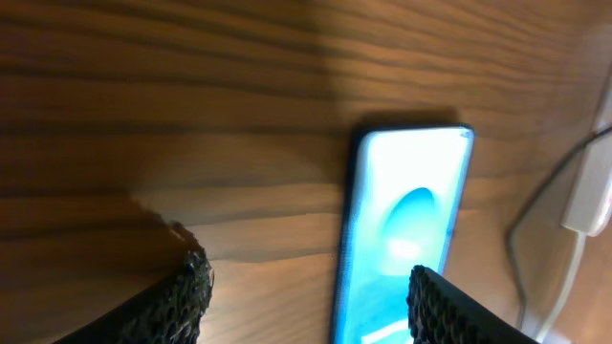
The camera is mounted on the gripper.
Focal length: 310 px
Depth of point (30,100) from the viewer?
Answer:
about 2.5 inches
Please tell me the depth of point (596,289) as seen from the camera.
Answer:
about 24.4 inches
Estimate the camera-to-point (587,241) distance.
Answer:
about 17.3 inches
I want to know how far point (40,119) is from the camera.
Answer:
about 2.5 inches
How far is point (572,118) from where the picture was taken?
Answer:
about 10.4 inches
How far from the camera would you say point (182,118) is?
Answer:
about 3.2 inches
